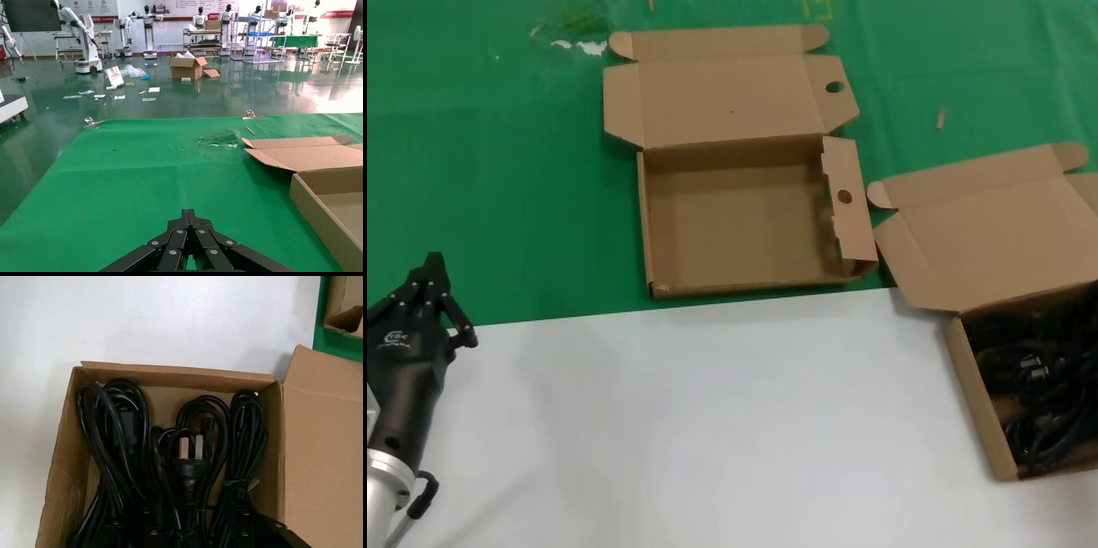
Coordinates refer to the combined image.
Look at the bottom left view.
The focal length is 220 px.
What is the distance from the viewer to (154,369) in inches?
7.79

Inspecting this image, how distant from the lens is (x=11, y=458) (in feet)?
0.745

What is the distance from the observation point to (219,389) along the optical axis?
0.234m

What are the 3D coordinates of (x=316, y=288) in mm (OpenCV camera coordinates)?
(168, -157, 276)

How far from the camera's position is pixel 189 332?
0.255 metres

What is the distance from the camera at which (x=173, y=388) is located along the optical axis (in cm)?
23.8

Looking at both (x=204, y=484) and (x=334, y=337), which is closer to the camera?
(x=204, y=484)

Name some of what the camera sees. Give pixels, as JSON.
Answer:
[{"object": "cords", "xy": [187, 469]}]

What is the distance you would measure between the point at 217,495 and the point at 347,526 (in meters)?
0.153

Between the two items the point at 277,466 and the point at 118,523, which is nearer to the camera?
the point at 118,523

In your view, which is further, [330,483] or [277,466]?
[330,483]

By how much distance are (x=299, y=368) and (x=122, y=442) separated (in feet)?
0.639

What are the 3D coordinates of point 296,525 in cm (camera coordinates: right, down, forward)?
(12.0, 11.8, 23.2)

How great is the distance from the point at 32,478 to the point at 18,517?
40 mm

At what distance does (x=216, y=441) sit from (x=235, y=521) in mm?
114

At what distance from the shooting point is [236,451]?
221 mm

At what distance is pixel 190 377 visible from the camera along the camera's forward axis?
0.679 feet

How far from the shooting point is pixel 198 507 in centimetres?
19.1
